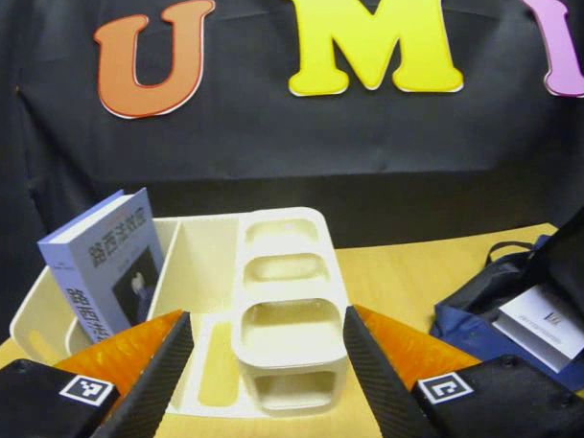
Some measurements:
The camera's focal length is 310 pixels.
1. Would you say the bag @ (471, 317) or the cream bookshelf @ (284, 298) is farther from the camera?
bag
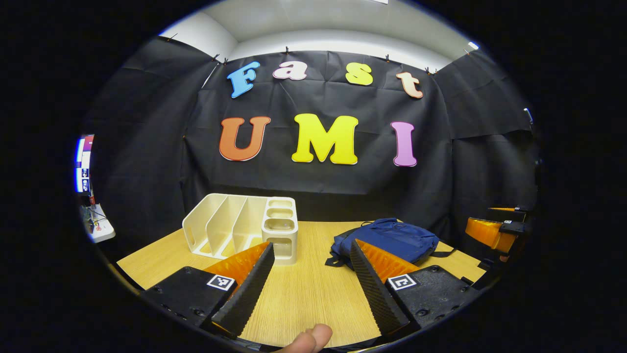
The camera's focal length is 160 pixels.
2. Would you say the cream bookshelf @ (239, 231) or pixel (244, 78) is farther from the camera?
pixel (244, 78)
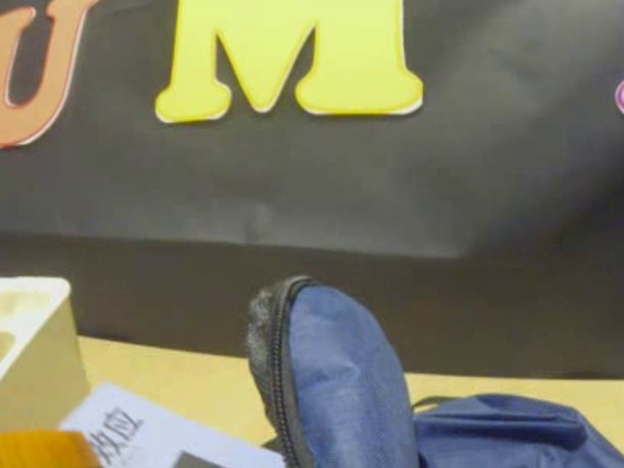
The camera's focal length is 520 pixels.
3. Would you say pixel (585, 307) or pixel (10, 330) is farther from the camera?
pixel (585, 307)
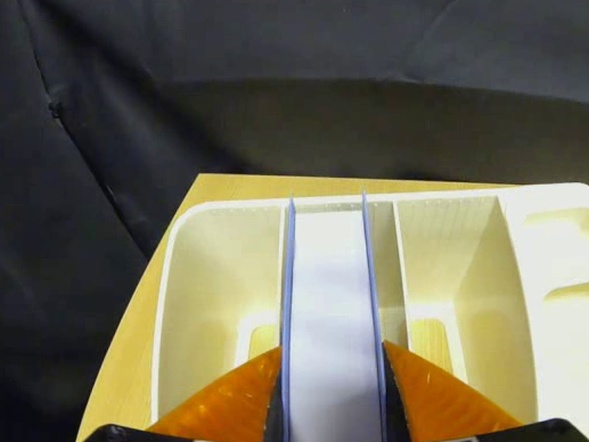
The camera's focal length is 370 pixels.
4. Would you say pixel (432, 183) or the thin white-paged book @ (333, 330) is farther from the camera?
pixel (432, 183)
